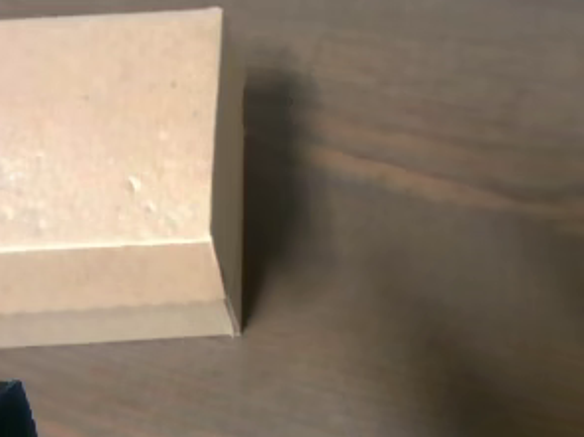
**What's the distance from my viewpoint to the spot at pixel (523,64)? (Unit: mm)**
422

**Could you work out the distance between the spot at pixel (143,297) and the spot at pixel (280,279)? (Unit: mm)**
98

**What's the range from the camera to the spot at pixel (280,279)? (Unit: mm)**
350

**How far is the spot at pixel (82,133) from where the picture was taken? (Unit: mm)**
275

